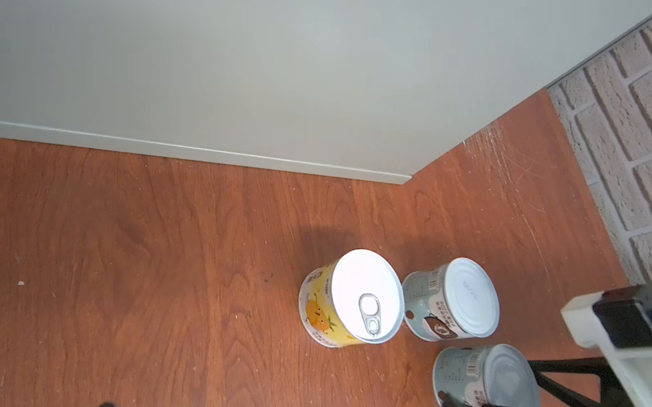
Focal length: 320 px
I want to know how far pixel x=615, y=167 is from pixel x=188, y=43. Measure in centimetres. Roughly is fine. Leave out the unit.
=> 86
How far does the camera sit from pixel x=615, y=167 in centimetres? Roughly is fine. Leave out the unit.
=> 75
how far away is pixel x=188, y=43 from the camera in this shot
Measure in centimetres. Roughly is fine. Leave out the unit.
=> 20
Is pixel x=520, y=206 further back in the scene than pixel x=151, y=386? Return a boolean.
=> true
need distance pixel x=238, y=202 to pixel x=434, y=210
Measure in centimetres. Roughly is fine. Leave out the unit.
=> 28
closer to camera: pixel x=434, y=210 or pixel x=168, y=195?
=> pixel x=168, y=195
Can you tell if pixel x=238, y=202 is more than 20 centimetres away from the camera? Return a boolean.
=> true
